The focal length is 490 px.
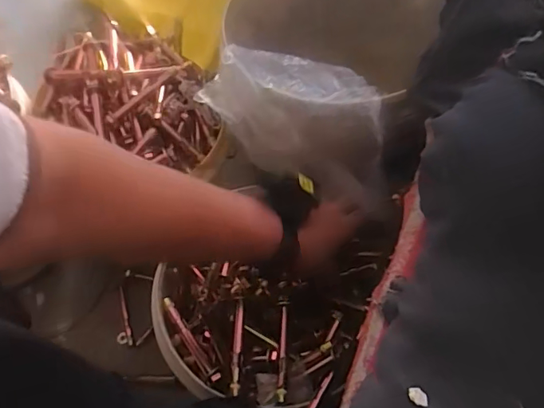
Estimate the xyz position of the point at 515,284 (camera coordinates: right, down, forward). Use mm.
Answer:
(150, 50, 303)

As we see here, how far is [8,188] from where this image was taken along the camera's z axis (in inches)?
9.40

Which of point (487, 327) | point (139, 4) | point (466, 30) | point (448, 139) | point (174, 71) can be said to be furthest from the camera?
point (139, 4)

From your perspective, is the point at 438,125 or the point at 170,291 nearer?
the point at 438,125

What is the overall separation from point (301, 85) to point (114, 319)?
46.9 centimetres

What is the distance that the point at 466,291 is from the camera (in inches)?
12.24

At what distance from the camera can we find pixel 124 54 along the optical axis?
2.136 feet

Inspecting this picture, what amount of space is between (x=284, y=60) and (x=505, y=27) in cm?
22.3

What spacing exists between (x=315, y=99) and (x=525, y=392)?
1.088 ft

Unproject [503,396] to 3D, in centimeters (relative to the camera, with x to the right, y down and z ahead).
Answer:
(13.5, 11.2, 28.7)

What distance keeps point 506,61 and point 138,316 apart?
608 millimetres

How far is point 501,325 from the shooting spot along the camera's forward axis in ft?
0.979

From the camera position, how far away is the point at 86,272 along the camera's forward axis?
30.47 inches

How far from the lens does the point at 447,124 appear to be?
1.216ft

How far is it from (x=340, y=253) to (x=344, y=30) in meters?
0.346

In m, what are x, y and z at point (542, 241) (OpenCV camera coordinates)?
(0.170, 0.024, 0.308)

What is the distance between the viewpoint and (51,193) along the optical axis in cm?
30.0

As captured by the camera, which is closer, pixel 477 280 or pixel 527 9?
pixel 477 280

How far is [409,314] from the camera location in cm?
31.7

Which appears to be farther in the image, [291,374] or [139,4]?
[139,4]

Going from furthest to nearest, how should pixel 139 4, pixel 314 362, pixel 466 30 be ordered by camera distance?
pixel 139 4
pixel 314 362
pixel 466 30

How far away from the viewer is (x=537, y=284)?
300 mm

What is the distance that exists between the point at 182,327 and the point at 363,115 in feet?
0.965
